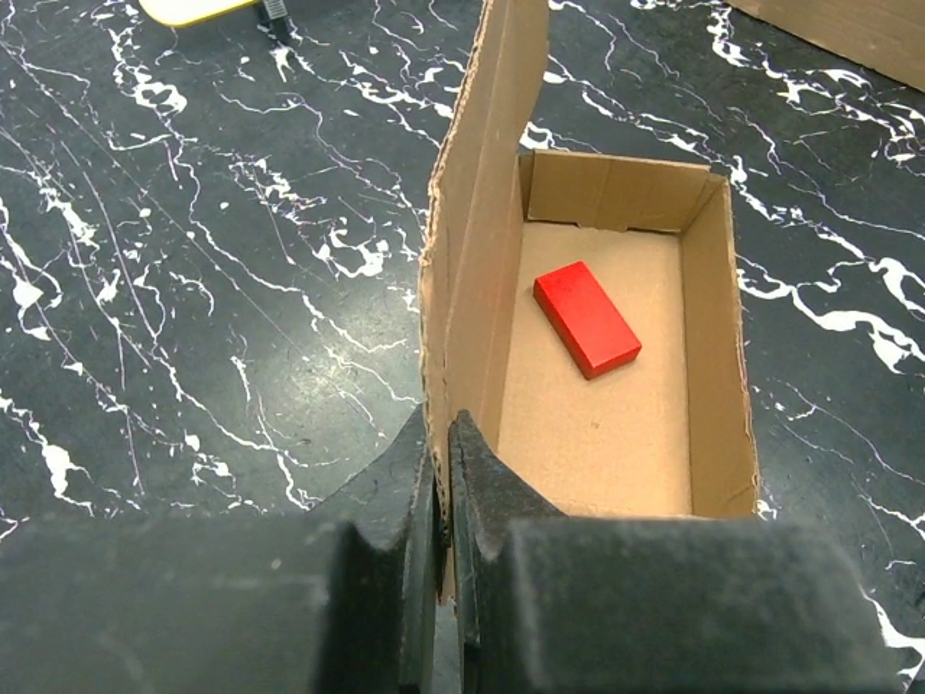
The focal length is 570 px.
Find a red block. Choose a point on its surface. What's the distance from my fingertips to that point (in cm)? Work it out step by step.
Where the fingertips would meet: pixel (444, 423), depth ≈ 14.9 cm
Red block: pixel (587, 318), depth ≈ 28.1 cm
Ahead = object depth − fingertip depth = 28.1 − 14.9 = 13.2 cm
Right of the fingertips ≈ 6.9 cm
Down from the fingertips ≈ -3.5 cm
Straight-line distance = √(ahead² + right² + down²) = √(13.2² + 6.9² + (-3.5)²) = 15.3 cm
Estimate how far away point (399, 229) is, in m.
0.33
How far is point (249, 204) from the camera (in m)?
0.34
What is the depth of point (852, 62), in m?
0.37
